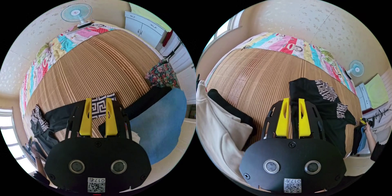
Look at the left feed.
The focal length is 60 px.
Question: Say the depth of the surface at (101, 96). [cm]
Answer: 23.7

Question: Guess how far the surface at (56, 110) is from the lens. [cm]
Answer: 25.7

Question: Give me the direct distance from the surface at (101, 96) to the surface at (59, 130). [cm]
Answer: 29.6

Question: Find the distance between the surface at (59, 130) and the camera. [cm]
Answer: 25.4

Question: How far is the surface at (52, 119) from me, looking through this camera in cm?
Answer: 25.2

